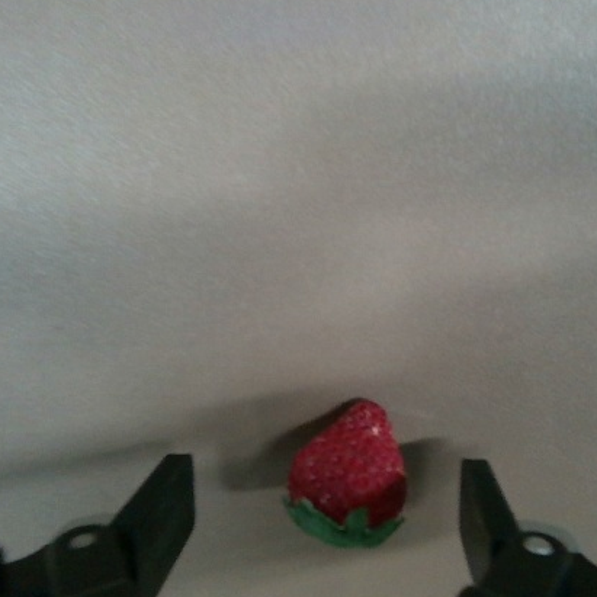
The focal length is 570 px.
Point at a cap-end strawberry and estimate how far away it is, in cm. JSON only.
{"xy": [355, 533], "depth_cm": 14.3}
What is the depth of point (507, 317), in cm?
15.5
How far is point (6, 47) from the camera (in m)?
0.132
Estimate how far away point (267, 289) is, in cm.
15.0
